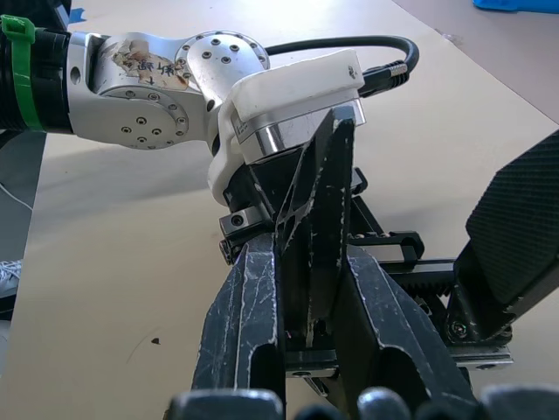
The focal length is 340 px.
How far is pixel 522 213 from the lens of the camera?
84 millimetres

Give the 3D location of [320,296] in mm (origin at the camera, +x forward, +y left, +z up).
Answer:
(80, -10, -21)

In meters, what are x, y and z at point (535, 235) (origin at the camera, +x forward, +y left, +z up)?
(0.080, -0.061, -0.007)

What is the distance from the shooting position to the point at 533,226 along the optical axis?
3.19 inches

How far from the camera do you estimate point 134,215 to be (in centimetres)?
23.3

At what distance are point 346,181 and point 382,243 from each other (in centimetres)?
6.1

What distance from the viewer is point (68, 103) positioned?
19.3 centimetres

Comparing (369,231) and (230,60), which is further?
(230,60)

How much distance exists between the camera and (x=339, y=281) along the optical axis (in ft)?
0.257

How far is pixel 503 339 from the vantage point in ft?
0.348

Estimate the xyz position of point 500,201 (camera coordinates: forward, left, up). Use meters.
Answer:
(0.092, -0.060, 0.001)

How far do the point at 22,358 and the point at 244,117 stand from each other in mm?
171

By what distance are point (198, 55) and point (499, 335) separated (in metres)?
0.201

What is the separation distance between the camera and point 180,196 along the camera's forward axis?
24.1cm

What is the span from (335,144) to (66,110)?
0.191 meters

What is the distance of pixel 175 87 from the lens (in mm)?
196

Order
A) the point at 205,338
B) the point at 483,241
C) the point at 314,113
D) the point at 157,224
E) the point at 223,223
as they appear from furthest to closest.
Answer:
the point at 157,224 > the point at 223,223 > the point at 314,113 > the point at 483,241 > the point at 205,338

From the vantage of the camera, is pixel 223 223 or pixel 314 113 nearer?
pixel 314 113

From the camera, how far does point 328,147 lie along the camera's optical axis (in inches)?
2.73

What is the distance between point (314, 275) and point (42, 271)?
20.4 centimetres

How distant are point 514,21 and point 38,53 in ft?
1.478

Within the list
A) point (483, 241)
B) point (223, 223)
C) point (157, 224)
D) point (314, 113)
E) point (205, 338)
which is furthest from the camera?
point (157, 224)

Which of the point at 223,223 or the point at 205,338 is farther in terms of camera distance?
the point at 223,223
